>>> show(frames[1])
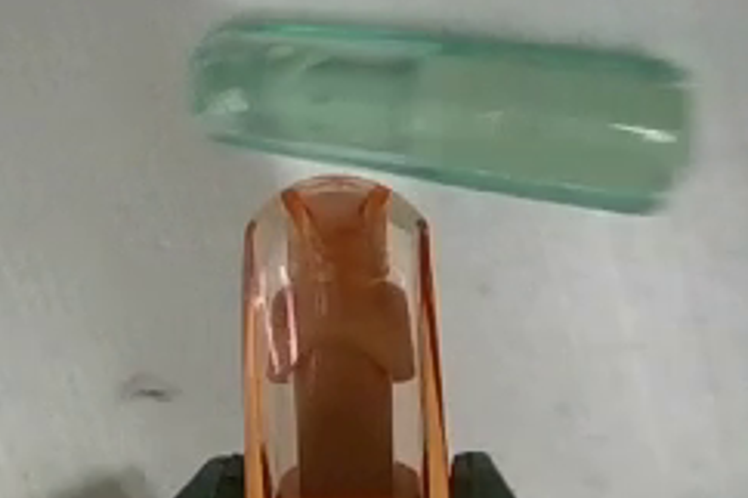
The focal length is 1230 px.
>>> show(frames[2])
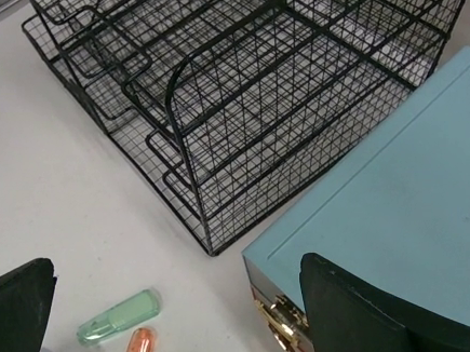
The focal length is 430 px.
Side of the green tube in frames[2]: left.
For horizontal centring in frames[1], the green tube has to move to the left.
